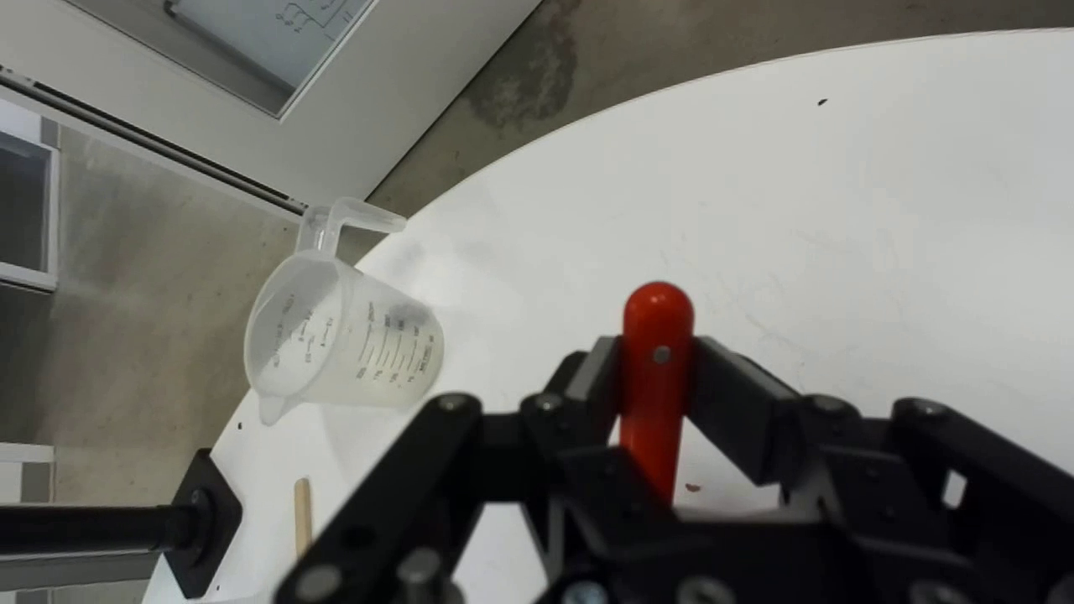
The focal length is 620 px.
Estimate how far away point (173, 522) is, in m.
0.453
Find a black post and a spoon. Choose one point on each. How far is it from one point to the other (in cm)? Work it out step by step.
Black post: pixel (108, 528), depth ≈ 44.2 cm
Spoon: pixel (658, 315), depth ≈ 15.0 cm
Difference across the image ≈ 37.2 cm
Depth difference = 44.2 − 15.0 = 29.2 cm
Total distance = √(difference across the image² + depth difference²) = √(37.2² + 29.2²) = 47.3 cm
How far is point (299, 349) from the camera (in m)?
0.337
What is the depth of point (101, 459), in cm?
221.7
